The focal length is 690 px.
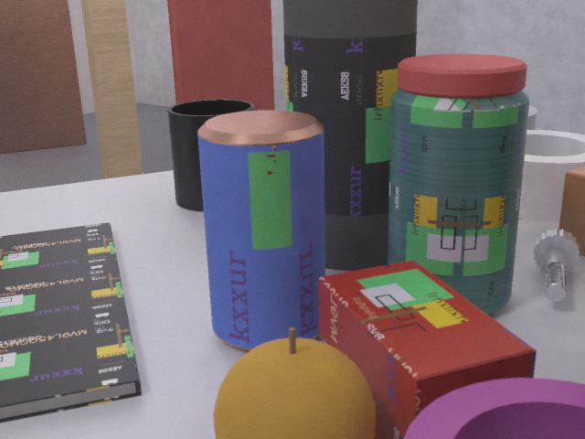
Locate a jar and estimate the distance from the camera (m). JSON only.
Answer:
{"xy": [459, 170], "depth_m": 0.365}

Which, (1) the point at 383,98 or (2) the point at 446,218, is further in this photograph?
(1) the point at 383,98

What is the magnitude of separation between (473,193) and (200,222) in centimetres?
26.4

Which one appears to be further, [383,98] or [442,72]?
[383,98]

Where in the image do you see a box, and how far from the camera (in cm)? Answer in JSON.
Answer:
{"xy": [414, 339], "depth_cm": 28.4}

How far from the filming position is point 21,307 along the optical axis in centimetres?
41.2

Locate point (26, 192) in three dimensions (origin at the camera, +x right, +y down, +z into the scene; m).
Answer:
(-0.256, -0.026, 0.658)

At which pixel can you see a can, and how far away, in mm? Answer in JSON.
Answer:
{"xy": [263, 224], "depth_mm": 343}

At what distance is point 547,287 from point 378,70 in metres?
0.165

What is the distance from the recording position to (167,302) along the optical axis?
0.434m

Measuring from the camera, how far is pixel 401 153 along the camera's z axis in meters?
0.384

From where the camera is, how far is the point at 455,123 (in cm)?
35.7

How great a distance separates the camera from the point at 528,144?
625mm

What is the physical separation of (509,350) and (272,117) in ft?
0.563

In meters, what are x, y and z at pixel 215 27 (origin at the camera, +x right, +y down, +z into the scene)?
(-0.269, -0.668, 2.392)

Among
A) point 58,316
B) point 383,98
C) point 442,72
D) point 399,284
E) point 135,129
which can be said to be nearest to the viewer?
point 399,284

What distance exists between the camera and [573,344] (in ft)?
1.230

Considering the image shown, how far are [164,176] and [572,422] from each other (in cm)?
51.9

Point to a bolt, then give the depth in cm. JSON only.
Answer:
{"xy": [556, 257], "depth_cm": 43.5}

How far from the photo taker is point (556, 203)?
0.545 m

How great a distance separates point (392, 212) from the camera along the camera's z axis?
0.405m
